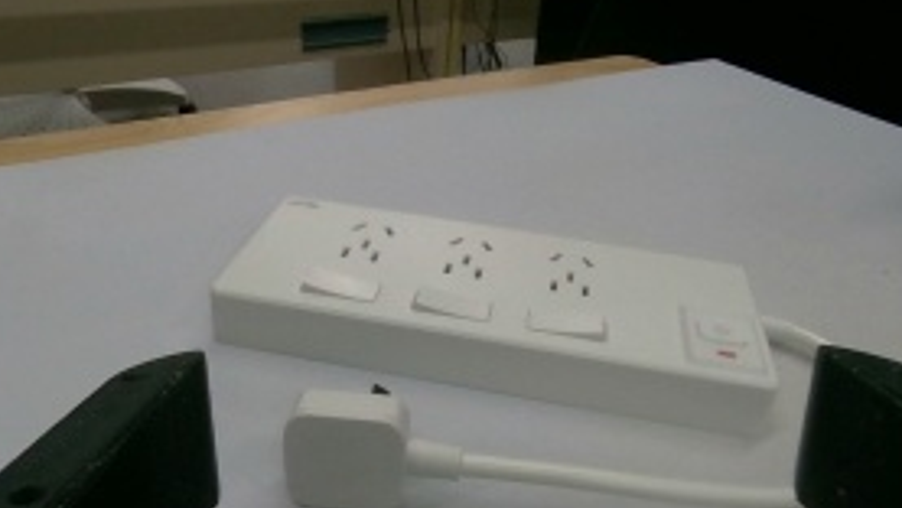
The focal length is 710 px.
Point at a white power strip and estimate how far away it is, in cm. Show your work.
Pixel: (613, 330)
Edges: (229, 265), (769, 355)
Span in pixels = √((769 − 229)² + (355 − 265)²) = 547 px
True span ≈ 20.9 cm
Depth = focal length × true span / span in pixels = 710 × 20.9 / 547 = 27.1 cm
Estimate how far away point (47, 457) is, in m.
0.072
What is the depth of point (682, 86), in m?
0.598
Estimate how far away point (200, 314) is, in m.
0.297
